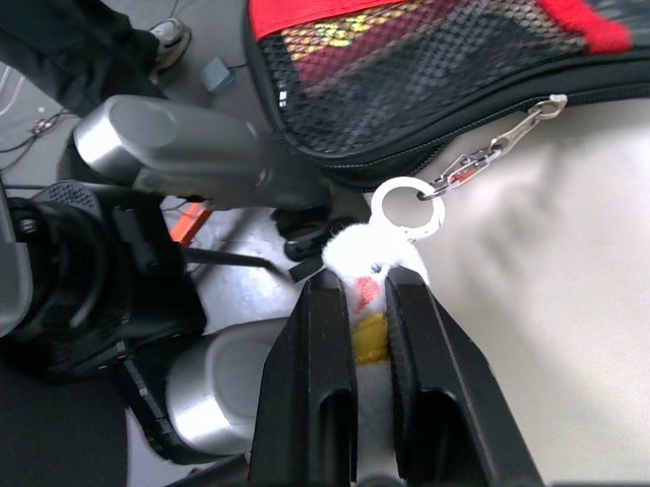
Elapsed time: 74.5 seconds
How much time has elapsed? 74.5 seconds
How far away from the viewer does pixel (67, 175) sit? Reply in plain English. About 35.3 centimeters.
Depth of the white fluffy charm near (366, 255) from the viewer? Reply in plain English. About 9.5 centimeters from the camera.
what depth is pixel (194, 439) at
Reply in plain English. Roughly 30.1 centimeters.
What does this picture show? A black gripper holds a fluffy white charm that is attached by a ring and chain to the zipper of a black and red bag, with robot arm parts and a person's leg in the background.
Give me the depth of pixel (411, 275). Reply in plain English. Roughly 8.8 centimeters.
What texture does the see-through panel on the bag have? It has a black mesh, net-like texture.
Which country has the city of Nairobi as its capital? Kenya
